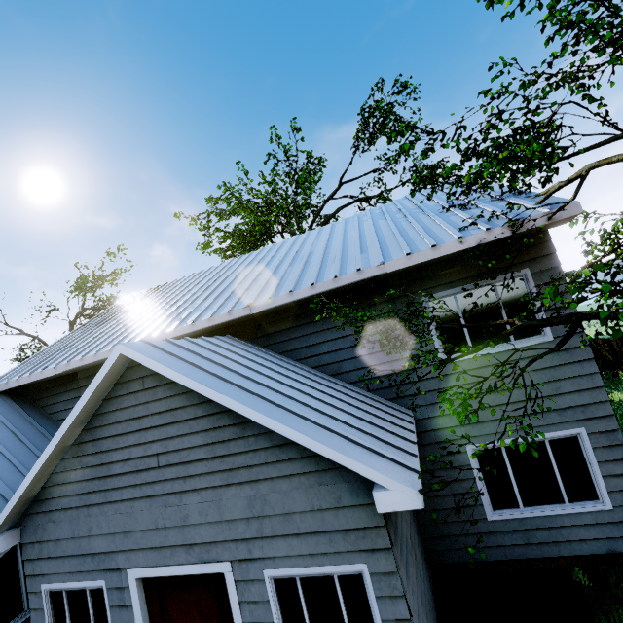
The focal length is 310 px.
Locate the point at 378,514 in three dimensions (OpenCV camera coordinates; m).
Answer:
(0.77, 2.34, 3.60)

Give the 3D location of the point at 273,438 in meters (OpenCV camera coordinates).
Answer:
(-0.50, 1.64, 4.02)

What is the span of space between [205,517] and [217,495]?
1.11ft

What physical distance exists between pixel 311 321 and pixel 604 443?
5741mm

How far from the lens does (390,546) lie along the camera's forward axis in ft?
11.6

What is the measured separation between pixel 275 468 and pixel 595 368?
579cm

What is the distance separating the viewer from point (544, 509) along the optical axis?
18.6 feet

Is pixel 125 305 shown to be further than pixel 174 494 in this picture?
Yes

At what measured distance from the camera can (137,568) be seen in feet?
14.7

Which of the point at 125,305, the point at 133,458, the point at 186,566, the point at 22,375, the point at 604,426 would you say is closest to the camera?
the point at 186,566

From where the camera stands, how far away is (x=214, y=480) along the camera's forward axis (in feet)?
13.9

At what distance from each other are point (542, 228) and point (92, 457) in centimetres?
849

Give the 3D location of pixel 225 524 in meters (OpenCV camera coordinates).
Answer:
(-1.14, 2.82, 4.14)

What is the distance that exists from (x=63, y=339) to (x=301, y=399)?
35.8 ft

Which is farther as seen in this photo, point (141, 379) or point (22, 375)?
point (22, 375)

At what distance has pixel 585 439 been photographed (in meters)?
5.52

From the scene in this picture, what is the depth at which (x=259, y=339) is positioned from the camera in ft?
24.3

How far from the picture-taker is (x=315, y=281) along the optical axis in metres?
6.58

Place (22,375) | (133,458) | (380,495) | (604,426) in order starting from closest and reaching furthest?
(380,495) → (133,458) → (604,426) → (22,375)

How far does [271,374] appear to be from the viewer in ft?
18.0

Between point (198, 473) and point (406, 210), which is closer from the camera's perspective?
point (198, 473)

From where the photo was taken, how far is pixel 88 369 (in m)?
8.84

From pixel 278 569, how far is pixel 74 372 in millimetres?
8326
